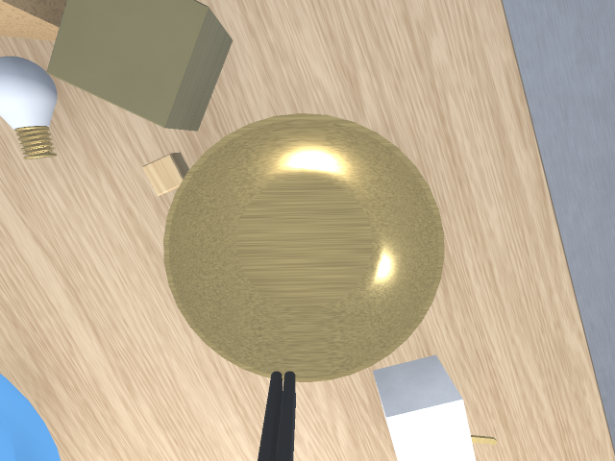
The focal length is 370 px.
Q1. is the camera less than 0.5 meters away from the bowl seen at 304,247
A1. Yep.

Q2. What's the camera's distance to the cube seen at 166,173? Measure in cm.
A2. 21.5 centimeters.

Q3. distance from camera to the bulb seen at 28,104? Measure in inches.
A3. 7.8 inches.

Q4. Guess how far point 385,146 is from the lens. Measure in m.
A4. 0.197 meters.

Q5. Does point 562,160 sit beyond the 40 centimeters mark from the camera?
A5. Yep.

